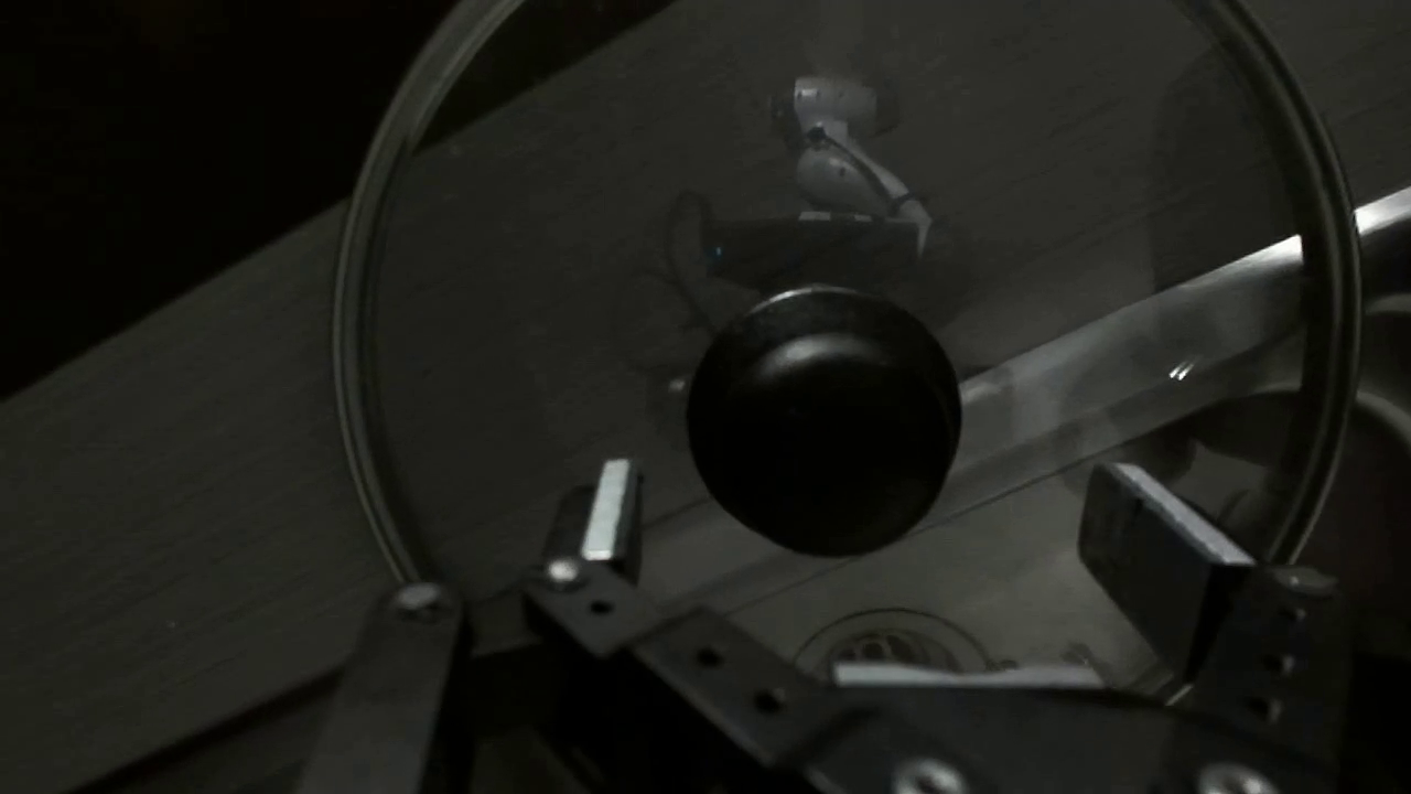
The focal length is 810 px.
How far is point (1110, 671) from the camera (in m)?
0.240
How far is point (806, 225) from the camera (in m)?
0.213
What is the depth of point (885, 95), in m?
0.203
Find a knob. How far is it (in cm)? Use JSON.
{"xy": [821, 431], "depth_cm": 14.9}
